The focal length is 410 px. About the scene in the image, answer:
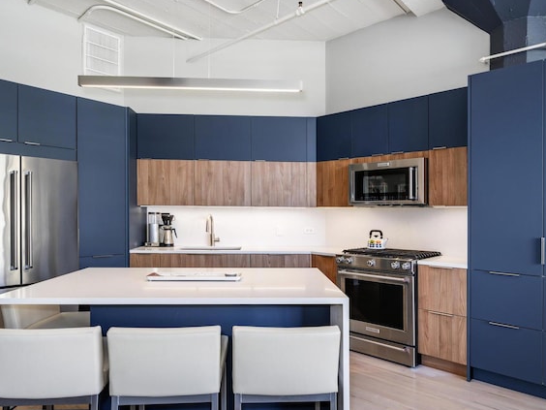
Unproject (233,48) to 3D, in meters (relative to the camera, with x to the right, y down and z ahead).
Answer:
(-0.48, -1.93, 5.12)

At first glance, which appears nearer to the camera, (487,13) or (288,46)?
(487,13)

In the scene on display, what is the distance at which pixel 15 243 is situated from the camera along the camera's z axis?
11.7 feet

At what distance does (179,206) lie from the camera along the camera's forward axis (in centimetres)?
516

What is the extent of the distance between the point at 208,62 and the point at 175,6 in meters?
0.93

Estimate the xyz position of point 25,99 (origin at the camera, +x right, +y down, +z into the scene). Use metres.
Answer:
(-2.20, -0.94, 3.70)

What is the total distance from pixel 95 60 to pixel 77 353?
154 inches

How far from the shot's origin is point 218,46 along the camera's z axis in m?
5.07

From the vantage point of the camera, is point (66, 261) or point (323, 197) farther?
point (323, 197)

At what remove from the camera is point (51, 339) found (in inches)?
70.3

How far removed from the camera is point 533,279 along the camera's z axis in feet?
9.66

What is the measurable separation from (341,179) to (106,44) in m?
3.16

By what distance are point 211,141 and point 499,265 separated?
10.6ft

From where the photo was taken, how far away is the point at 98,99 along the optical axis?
4.80 meters

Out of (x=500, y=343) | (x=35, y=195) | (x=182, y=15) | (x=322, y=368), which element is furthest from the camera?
(x=182, y=15)

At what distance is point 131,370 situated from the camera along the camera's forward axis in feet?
5.94

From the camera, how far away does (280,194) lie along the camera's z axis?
4.87 m

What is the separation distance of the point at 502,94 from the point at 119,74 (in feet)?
13.6

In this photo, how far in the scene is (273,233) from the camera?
5.17m

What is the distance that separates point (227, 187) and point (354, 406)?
9.17ft

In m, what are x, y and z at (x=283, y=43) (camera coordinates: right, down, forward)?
(0.13, -2.01, 5.12)

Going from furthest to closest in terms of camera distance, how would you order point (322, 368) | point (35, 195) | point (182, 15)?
point (182, 15)
point (35, 195)
point (322, 368)

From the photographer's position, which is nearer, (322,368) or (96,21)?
(322,368)
